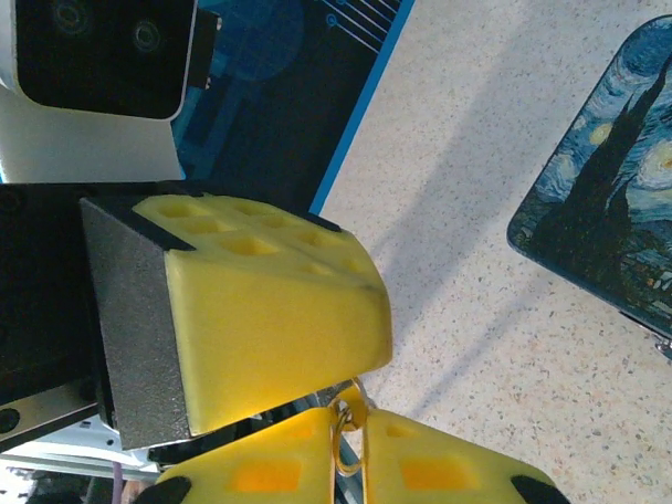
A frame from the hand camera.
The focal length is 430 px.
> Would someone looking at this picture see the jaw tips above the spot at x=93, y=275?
No
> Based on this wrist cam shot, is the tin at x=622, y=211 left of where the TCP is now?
No
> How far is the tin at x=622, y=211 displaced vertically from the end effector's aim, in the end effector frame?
1.3 cm up
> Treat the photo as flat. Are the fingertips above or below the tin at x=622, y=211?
Below
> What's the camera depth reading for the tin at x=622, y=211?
Approximately 18.6 cm
